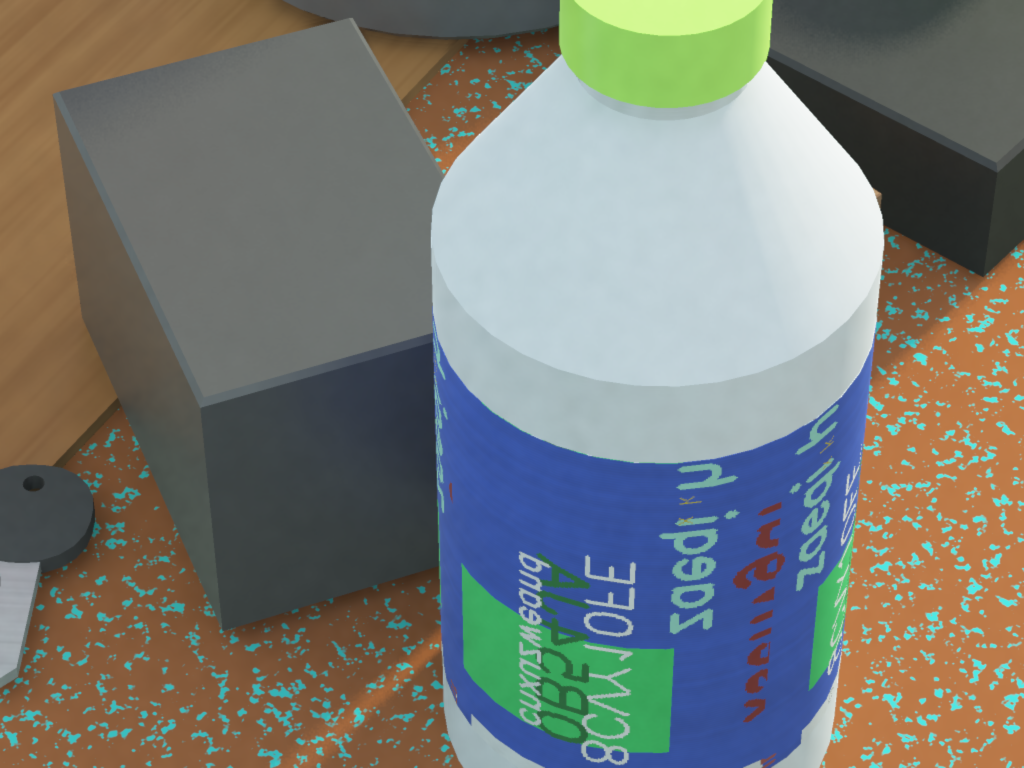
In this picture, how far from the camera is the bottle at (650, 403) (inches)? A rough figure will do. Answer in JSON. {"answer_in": 19}
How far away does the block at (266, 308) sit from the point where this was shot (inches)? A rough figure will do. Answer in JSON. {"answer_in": 22}
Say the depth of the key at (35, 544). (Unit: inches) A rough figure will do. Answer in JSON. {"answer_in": 23}
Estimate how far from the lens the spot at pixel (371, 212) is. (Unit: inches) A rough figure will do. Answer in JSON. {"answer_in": 23}
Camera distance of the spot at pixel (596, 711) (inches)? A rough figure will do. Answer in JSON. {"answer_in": 21}
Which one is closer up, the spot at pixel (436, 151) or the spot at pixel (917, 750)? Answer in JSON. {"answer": "spot at pixel (917, 750)"}
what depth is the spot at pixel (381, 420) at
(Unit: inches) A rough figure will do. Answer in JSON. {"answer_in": 22}
